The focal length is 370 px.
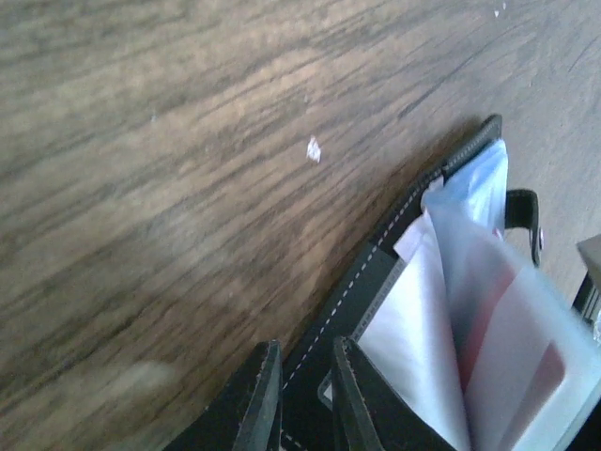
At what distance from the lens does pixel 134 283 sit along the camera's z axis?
0.232ft

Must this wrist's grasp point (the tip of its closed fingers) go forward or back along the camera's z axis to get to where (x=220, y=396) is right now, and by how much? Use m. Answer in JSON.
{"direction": "back", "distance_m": 0.030}

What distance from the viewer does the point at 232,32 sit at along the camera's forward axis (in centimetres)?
7.5

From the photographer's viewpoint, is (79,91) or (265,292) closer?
(79,91)

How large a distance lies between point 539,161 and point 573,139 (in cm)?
7.4

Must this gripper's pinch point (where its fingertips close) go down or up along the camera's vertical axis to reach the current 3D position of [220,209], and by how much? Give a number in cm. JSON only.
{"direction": "up", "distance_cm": 3.9}

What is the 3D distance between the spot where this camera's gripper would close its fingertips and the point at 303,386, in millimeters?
12

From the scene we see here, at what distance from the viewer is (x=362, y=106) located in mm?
106

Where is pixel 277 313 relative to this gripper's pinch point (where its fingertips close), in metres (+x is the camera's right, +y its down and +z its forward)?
(-0.008, -0.012, 0.002)

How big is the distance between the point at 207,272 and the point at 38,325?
31 mm

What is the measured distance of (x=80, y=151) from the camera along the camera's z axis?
0.061 m

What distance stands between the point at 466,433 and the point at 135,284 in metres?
0.105

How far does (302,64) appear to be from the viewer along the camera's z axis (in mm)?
89

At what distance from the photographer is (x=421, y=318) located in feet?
0.394

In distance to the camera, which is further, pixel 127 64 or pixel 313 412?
pixel 313 412

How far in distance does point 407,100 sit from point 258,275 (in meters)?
0.076

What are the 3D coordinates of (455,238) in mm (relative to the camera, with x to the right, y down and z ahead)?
(53, 3, 129)

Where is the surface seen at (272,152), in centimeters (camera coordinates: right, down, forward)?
(-0.7, -1.8, 8.8)

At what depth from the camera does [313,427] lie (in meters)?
0.104

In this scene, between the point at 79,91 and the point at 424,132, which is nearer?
the point at 79,91

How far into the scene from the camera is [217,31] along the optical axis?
0.073 meters

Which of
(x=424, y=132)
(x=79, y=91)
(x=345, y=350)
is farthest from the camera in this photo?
(x=424, y=132)

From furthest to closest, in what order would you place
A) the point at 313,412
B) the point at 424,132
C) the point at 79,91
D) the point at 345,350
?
the point at 424,132 → the point at 313,412 → the point at 345,350 → the point at 79,91

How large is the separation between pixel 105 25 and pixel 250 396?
6.7 cm

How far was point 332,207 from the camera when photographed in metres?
0.105

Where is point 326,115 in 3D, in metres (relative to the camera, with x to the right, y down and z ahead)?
(0.006, -0.030, 0.097)

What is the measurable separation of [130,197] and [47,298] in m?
0.022
